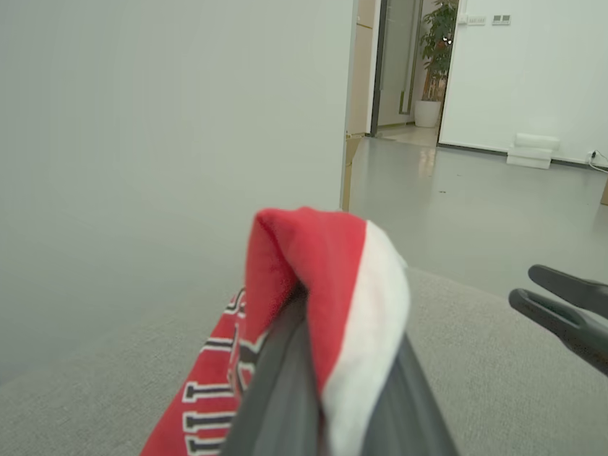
How far is the spot at (575, 368) from where the picture was taken? Reply in plain English.
Roughly 35.6cm.
Need to know the nearer one: the spot at (217, 256) or the spot at (604, 89). Reply in plain English.
The spot at (217, 256).
From the camera, how far is the spot at (510, 71)? Reply in plain English.
335.5cm.
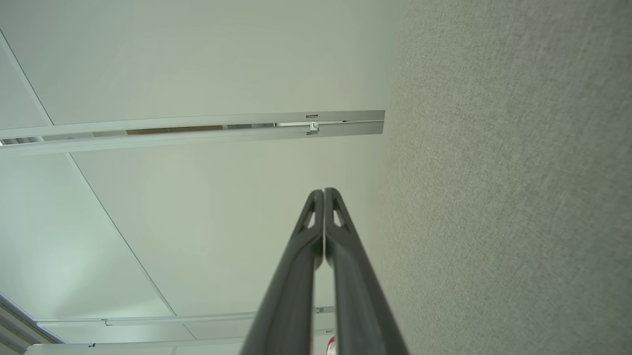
How far is the spot at (467, 133) from where the picture was taken? Reply in plain English.
Roughly 19.1cm.
Need to know the nearer one: the worktop at (519, 172) or the wall rail at (197, 128). Reply in plain English.
The worktop.
From the camera, how far is the spot at (131, 272)? Reply in plain English.
105.8cm.
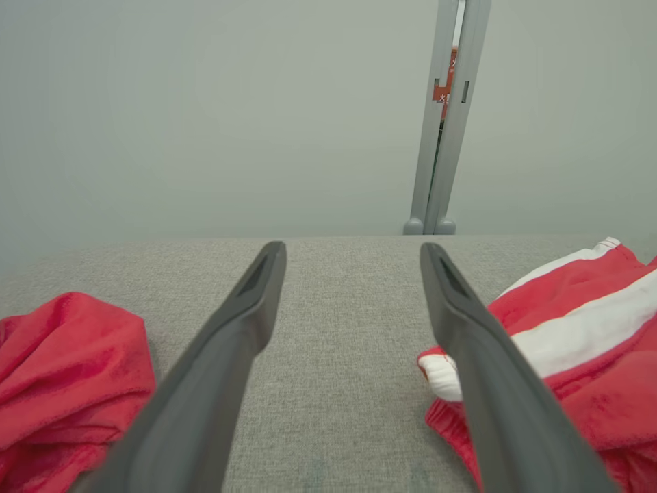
How far is the shorts at (643, 370) from where the picture was taken? Reply in plain English.
Roughly 14.5cm.
Need to know the nearer one: the grey upright post at (445, 116) or the spot at (567, 317). Reply in plain English.
The spot at (567, 317).
From the camera, how far is the spot at (407, 409)? Reply in plain English.
18.7cm.
